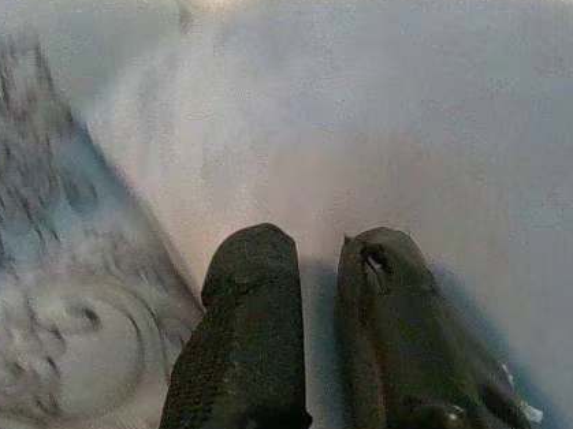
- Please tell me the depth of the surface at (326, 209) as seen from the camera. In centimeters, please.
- Approximately 12.3 cm.
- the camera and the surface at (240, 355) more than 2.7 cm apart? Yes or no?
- yes
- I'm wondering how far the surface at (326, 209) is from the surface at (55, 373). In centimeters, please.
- Straight line: 8.8 cm.
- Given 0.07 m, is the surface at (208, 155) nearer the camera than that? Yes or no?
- no
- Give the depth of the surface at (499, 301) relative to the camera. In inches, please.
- That's 3.7 in.
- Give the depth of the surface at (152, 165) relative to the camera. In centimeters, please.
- Around 19.2 cm.
